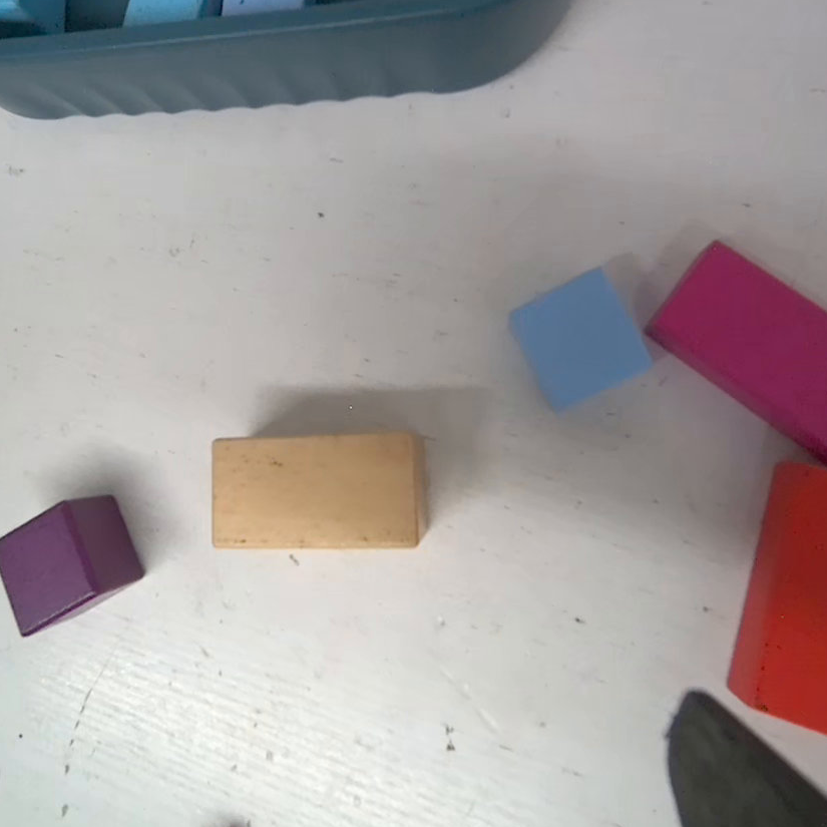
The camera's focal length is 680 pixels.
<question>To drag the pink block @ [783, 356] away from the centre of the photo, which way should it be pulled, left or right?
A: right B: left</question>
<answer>A</answer>
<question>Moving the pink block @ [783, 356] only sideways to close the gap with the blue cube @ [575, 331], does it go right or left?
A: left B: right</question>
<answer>A</answer>
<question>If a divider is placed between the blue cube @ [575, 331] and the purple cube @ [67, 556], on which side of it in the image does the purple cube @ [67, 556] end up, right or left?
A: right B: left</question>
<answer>B</answer>
